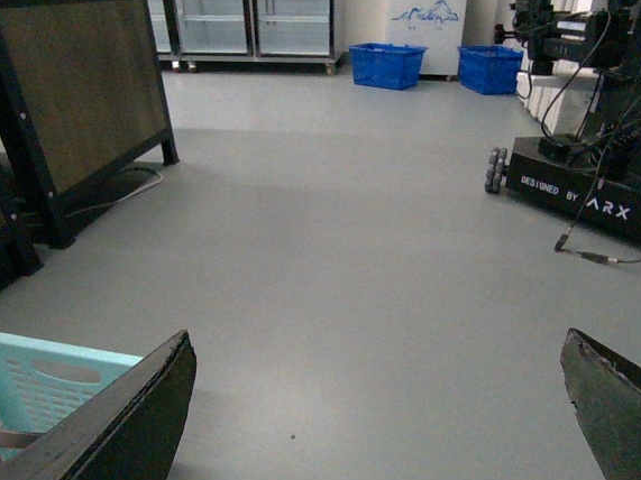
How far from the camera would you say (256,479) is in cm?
65.9

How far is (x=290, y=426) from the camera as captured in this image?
0.737 metres

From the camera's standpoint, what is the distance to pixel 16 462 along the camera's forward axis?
6.2 centimetres

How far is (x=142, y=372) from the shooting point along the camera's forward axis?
0.274ft

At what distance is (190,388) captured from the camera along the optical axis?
3.90 inches

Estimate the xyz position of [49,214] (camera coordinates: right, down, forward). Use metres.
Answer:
(-0.729, -0.068, 1.215)

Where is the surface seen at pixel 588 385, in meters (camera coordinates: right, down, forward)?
(0.054, 0.029, 0.087)

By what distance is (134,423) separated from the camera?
0.075 meters

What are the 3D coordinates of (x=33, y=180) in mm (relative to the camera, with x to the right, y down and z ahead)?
(-744, -155, 1167)

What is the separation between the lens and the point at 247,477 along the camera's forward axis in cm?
66.1

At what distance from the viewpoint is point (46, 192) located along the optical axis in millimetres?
1192

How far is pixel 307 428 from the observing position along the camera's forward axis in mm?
735
